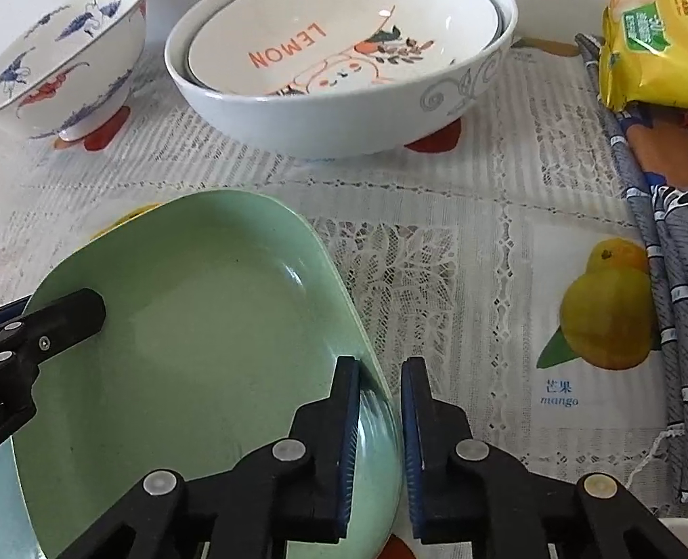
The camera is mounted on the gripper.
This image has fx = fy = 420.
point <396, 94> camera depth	14.9 cm
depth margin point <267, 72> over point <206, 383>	9.4 cm
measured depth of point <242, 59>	23.9 cm
